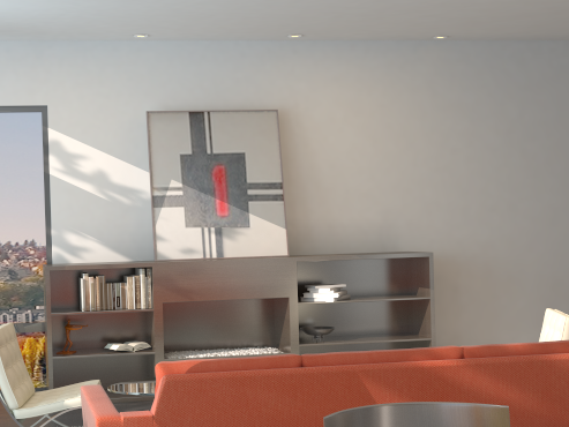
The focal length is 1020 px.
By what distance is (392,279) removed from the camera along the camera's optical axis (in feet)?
31.6

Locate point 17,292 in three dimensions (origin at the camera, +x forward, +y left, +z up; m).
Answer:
(8.94, 2.38, -0.70)

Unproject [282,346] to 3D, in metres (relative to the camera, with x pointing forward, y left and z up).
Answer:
(8.80, 0.02, -1.15)

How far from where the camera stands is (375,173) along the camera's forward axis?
9768 mm

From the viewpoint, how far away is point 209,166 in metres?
9.12

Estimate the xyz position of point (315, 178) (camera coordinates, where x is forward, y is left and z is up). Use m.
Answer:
(9.62, -0.28, 0.33)

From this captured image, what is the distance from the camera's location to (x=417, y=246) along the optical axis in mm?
9862

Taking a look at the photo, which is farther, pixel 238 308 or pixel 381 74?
pixel 381 74

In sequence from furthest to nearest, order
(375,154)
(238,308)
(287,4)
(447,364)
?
1. (375,154)
2. (238,308)
3. (287,4)
4. (447,364)

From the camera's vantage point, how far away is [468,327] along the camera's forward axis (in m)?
9.98

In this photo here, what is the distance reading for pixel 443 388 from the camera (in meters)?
4.69

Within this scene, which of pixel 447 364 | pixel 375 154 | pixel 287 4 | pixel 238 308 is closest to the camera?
pixel 447 364

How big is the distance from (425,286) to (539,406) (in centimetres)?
443

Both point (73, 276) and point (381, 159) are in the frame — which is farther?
point (381, 159)

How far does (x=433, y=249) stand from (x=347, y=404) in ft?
17.9

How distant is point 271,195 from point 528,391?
15.4 ft

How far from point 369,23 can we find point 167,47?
1.81 m

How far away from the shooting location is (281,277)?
28.9 feet

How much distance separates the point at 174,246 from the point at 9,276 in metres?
1.51

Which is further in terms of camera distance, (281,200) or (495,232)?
(495,232)

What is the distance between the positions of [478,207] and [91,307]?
3.90 meters

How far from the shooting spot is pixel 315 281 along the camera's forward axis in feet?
31.0

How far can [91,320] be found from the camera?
29.1ft
